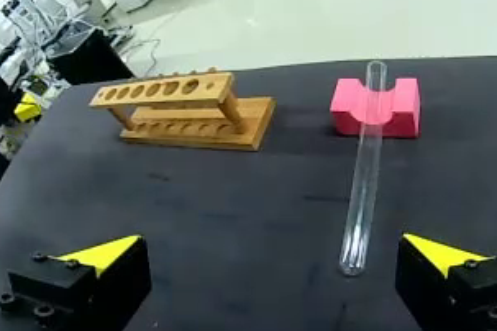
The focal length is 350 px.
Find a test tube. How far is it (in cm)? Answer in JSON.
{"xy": [371, 138], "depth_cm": 30.7}
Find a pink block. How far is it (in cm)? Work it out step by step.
Location: (399, 102)
Opposite edges: (330, 108), (419, 108)
Size in the image = 419 - 330 = 89 px
Actual size ≈ 8.1 cm
Depth = focal length * actual size / size in the image = 350 * 8.1 / 89 = 31.9 cm
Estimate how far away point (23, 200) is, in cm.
49.7
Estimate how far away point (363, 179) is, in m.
0.292
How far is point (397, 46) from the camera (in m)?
1.657
